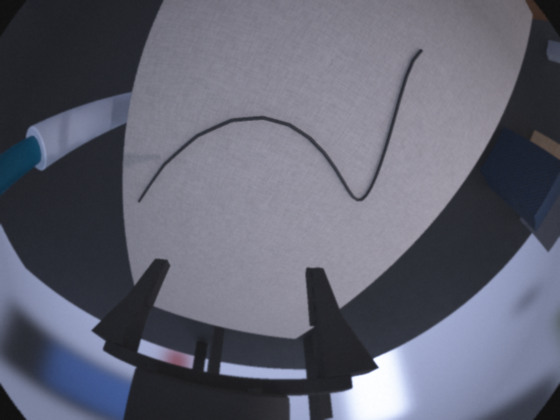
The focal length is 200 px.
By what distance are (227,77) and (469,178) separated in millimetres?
1603

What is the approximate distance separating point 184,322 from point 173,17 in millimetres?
2665

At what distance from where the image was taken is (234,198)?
26.7cm

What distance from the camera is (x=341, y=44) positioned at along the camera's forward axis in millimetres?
158

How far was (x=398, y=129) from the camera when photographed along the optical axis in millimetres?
213

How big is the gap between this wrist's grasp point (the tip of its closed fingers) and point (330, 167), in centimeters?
18.8

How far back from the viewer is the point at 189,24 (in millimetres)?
138

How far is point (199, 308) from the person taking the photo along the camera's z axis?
451 millimetres

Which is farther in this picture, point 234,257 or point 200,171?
point 234,257

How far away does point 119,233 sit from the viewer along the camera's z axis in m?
1.180

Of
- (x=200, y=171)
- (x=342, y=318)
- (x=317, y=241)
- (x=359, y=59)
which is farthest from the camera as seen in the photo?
(x=317, y=241)

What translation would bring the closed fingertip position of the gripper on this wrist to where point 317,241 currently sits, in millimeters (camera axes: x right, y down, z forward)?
(83, 21, 219)

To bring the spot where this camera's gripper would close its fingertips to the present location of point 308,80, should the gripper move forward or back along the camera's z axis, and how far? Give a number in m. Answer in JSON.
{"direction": "forward", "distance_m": 0.085}

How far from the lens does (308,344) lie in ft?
7.126

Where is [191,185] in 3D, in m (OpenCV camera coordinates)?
(-0.118, -0.033, 0.253)

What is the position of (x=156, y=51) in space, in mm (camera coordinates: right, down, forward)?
(-138, -177, 149)

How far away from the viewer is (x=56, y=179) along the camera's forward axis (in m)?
0.876

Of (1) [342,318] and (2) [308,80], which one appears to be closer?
(1) [342,318]

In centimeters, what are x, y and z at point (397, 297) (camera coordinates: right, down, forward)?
(125.7, 93.0, 180.0)

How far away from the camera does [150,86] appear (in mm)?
173

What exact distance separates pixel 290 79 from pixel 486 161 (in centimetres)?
162.0

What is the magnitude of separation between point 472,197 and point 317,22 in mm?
1725

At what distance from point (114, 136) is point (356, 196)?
1.178m

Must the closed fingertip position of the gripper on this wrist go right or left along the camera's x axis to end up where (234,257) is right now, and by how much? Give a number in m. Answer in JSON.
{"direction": "left", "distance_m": 0.052}

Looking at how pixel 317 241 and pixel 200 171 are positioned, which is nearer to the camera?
pixel 200 171

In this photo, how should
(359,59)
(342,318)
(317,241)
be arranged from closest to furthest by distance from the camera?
(342,318)
(359,59)
(317,241)

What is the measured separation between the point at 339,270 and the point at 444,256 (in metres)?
1.851
